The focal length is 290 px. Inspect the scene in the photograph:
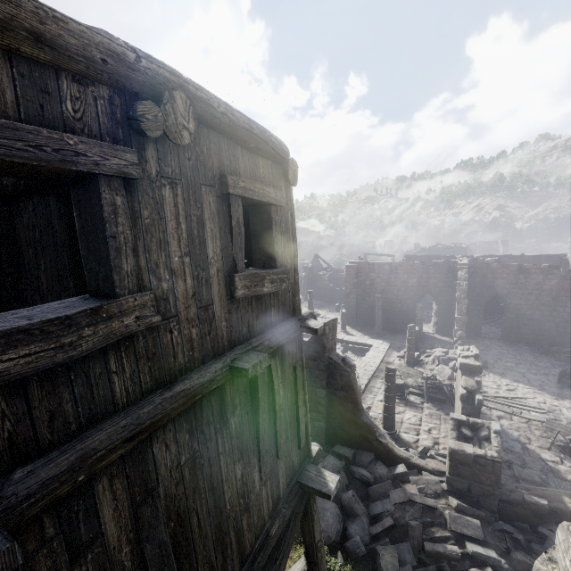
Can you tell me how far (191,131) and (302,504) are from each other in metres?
6.03

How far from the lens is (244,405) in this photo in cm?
360

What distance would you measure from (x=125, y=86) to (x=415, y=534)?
1119cm

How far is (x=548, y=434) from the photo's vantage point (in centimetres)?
1294

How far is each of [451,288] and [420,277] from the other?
108 inches

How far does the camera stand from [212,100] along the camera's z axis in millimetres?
3006

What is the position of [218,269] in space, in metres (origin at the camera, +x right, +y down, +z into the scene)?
(-0.75, -0.17, 3.18)

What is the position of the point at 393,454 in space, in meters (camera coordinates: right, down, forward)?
(3.92, 6.12, 10.34)

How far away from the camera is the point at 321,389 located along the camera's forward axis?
36.7ft

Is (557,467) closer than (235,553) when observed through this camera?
No

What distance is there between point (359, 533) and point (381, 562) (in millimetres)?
879

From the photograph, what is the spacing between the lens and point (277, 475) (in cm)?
445

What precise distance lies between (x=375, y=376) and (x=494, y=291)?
14.1 m

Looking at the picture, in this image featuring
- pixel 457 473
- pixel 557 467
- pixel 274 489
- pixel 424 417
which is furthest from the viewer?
pixel 424 417

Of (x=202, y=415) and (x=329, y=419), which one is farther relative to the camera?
(x=329, y=419)

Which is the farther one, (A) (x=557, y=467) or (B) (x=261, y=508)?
(A) (x=557, y=467)

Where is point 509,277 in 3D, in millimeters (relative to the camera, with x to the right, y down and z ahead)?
(18629, -704, 23703)

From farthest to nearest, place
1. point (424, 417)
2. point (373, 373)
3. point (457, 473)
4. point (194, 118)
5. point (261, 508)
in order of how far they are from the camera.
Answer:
point (373, 373), point (424, 417), point (457, 473), point (261, 508), point (194, 118)

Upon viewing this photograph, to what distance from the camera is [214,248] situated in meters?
3.13

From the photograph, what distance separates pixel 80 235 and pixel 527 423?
62.0 feet

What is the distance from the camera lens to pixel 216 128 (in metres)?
3.12

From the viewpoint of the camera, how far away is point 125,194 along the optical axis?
221 centimetres

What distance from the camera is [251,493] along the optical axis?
3.76 m
